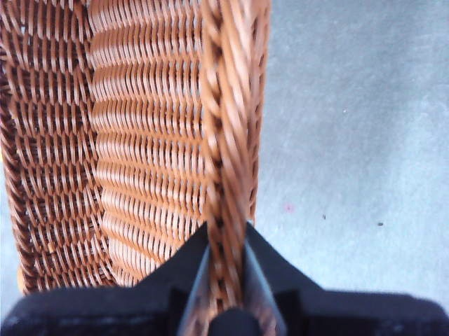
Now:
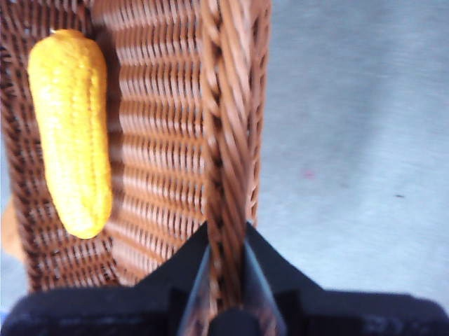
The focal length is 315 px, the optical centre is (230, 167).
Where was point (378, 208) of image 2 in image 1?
[361, 237]
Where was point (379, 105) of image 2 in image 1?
[349, 137]
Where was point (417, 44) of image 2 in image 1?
[378, 77]
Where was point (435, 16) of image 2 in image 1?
[393, 48]
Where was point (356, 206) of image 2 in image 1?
[339, 237]
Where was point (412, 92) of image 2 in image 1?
[379, 121]
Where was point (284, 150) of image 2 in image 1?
[264, 186]
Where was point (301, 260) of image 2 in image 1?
hidden
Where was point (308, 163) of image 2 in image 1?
[288, 197]
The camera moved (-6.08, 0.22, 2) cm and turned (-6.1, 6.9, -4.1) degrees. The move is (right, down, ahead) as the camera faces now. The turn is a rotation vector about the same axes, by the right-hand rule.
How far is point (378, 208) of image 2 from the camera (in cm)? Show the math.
Same point in image 1: (361, 237)
Lens distortion: small
Without the rotation = (361, 237) rotated by (6.1, -6.9, 4.1) degrees = (313, 208)
Parallax in x = 313 - 378 = -65 px
Pixels from centre = 313 - 230 = 83 px
Depth = (focal length * move right - pixels from centre * move ahead) / parallax = (315 * (-6.08) - 83 * 2) / (-65) = (-1915.2 - 166) / (-65) = -2081.2 / (-65) = 32.0 cm
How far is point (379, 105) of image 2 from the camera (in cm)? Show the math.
Same point in image 1: (349, 137)
Lens distortion: small
Without the rotation = (349, 137) rotated by (6.1, -6.9, 4.1) degrees = (312, 112)
Parallax in x = 312 - 379 = -67 px
Pixels from centre = 312 - 230 = 82 px
Depth = (focal length * move right - pixels from centre * move ahead) / parallax = (315 * (-6.08) - 82 * 2) / (-67) = (-1915.2 - 164) / (-67) = -2079.2 / (-67) = 31.0 cm
